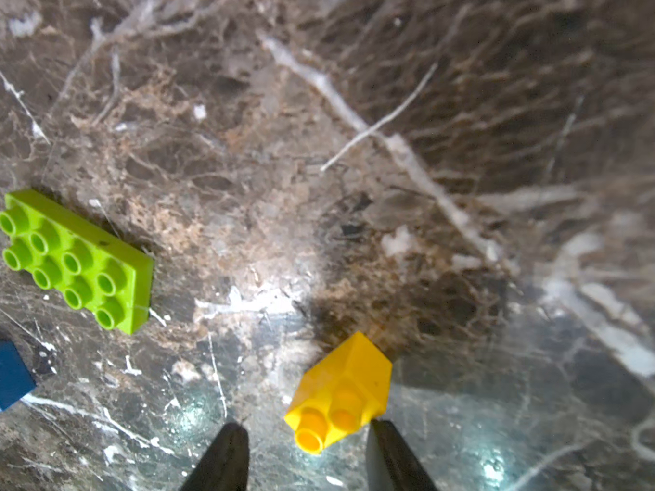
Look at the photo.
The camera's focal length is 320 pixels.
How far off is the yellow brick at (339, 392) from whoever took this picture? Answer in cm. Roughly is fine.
9 centimeters
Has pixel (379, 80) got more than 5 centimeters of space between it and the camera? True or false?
true
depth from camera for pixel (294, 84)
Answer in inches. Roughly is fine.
3 inches
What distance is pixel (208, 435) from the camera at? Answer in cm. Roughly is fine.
15 centimeters
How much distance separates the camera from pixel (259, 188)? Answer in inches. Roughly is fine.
4 inches
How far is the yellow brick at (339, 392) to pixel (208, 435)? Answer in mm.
99 millimeters
